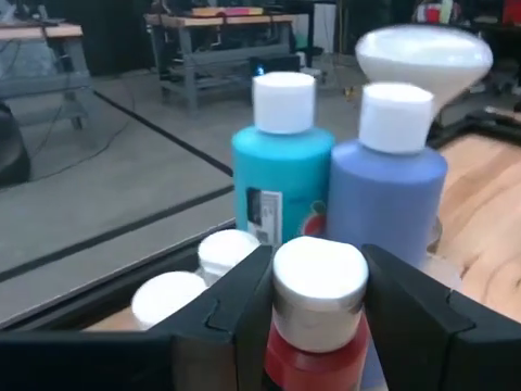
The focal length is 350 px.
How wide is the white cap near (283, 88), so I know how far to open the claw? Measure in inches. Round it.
I'd estimate 1 in.

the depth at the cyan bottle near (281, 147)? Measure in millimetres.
153 mm.

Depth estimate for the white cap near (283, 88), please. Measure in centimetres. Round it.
It's 15 cm away.

